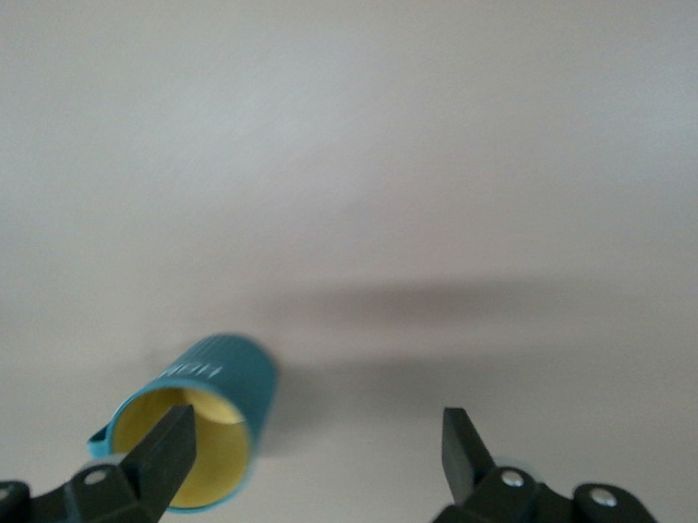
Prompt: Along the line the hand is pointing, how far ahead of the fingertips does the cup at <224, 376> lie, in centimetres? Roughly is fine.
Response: 10 cm

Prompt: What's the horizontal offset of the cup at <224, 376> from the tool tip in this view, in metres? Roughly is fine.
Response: left 0.07 m

